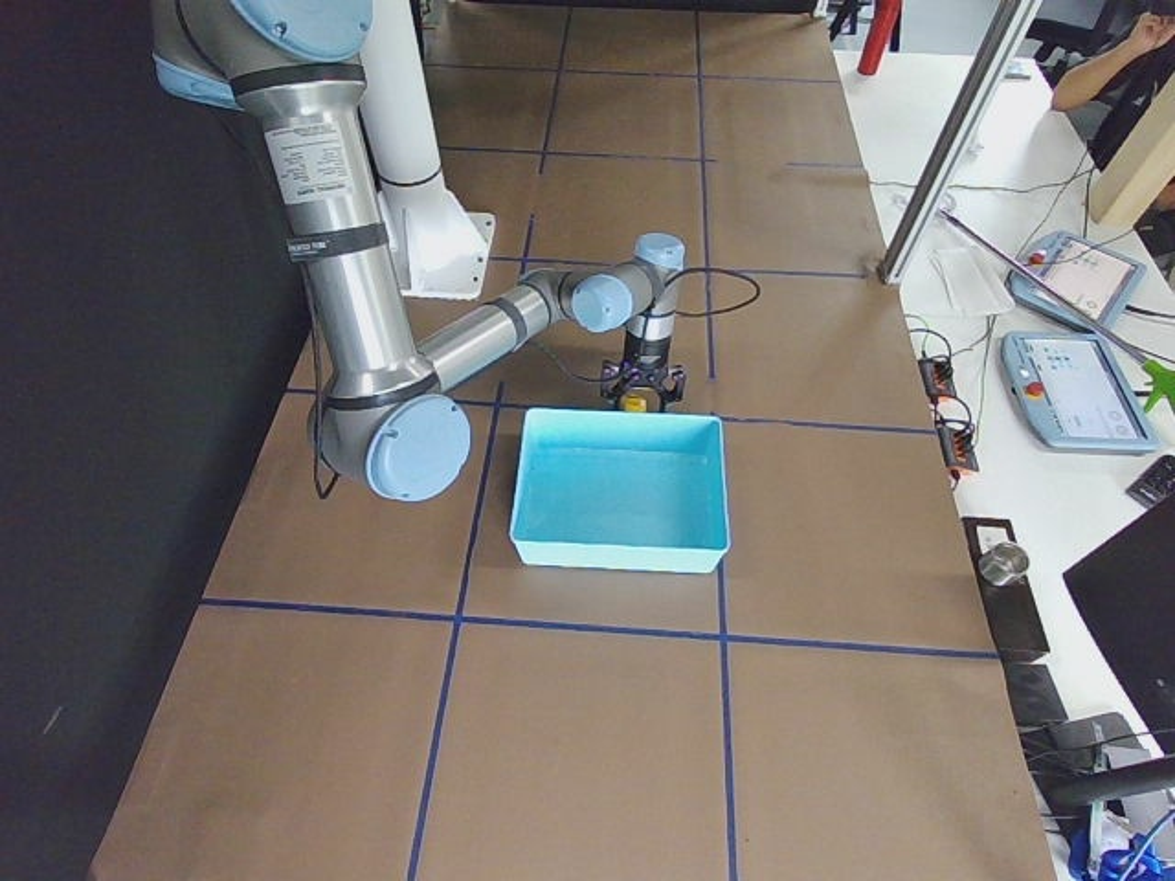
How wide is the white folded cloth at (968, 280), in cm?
17.5
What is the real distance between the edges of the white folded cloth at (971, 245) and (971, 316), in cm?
21.9
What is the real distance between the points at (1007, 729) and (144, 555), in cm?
128.2
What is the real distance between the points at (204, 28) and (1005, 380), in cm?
148.9
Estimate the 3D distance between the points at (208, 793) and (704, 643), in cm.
69.9
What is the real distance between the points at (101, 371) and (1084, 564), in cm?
138.1
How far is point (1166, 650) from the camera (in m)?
0.840
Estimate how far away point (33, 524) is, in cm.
81.1
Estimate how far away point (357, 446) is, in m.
0.699
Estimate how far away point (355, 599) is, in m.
1.039
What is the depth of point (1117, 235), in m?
1.674
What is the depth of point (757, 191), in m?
1.622
